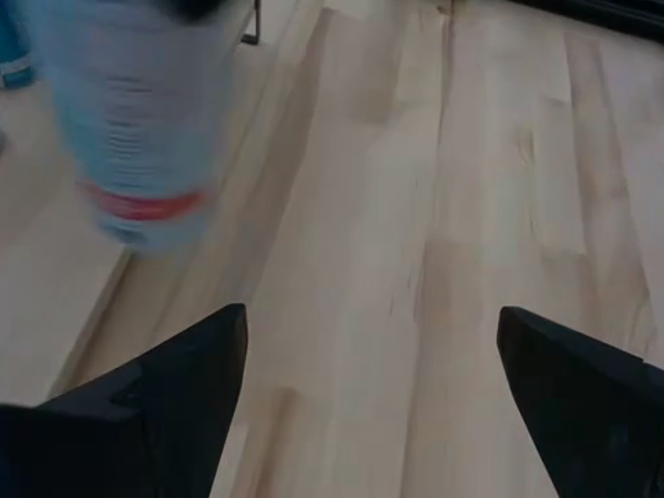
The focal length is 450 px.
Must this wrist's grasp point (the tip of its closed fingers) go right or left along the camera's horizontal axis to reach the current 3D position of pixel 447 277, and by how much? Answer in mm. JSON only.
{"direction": "right", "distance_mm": 72}

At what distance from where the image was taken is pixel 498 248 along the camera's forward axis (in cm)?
34.9

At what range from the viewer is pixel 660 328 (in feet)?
1.093

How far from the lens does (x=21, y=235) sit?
24.9 centimetres

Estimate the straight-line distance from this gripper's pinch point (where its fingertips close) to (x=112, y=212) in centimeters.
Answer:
12.6

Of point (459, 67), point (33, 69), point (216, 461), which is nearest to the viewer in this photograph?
point (216, 461)

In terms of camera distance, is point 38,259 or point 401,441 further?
point 401,441

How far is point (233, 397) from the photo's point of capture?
93 millimetres

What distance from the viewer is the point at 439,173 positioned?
379 mm

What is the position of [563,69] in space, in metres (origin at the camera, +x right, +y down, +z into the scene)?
(0.256, -0.198, 0.487)

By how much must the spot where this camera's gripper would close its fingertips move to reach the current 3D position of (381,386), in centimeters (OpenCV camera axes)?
(1.8, 6.6, 17.1)

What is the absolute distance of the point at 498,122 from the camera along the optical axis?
1.392ft

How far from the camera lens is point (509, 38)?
1.651 ft

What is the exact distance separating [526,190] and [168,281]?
0.299 metres

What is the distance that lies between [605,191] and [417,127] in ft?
0.594

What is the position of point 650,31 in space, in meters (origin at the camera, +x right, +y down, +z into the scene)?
(0.395, -0.270, 0.541)

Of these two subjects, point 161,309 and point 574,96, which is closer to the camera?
point 161,309

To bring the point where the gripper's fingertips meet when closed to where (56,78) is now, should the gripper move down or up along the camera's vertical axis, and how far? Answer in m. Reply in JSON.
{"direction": "up", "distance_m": 0.071}

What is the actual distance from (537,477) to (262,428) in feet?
0.555

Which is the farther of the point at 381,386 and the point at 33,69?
the point at 33,69

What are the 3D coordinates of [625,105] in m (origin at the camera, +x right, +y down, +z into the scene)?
(0.316, -0.154, 0.471)

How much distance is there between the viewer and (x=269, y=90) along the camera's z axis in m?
0.399

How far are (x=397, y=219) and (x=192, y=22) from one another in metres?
0.249

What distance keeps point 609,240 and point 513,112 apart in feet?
0.502

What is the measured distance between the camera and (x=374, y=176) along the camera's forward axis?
0.366 m

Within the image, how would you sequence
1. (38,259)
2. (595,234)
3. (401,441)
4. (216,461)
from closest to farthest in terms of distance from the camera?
1. (216,461)
2. (38,259)
3. (401,441)
4. (595,234)

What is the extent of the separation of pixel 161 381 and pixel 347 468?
0.219 m
